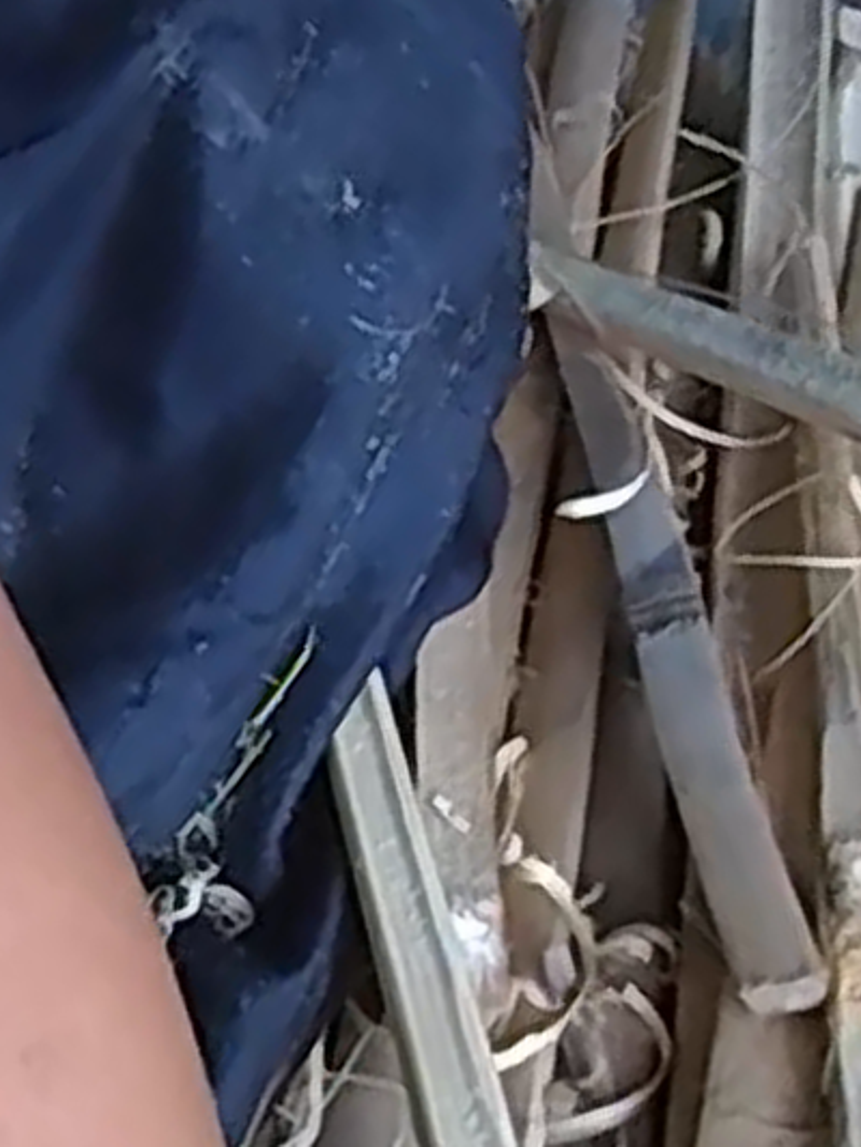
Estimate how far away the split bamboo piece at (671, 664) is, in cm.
42.5
